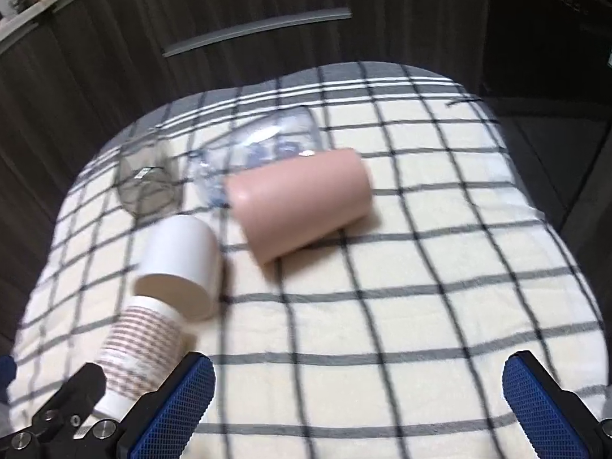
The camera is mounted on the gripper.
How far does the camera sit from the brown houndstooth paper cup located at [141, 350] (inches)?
About 7.4 in

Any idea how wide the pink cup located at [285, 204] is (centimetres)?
About 6.4 cm

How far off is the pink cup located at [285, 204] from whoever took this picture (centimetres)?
About 24.0 cm

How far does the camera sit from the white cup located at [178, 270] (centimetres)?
About 21.1 cm

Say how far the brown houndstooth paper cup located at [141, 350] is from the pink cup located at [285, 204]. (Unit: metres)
About 0.141 m

